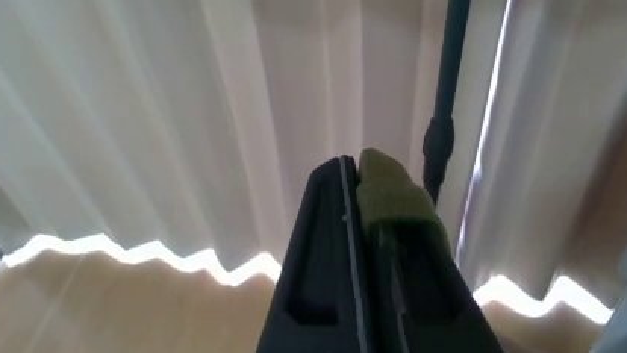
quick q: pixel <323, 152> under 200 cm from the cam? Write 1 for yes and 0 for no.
1
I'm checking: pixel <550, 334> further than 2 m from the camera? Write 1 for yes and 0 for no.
0
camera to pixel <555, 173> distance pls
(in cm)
94.3 cm
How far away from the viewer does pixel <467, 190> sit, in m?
1.014 m
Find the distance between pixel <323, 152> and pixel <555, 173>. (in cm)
45.4 cm
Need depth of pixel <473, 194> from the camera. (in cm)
101.9 cm
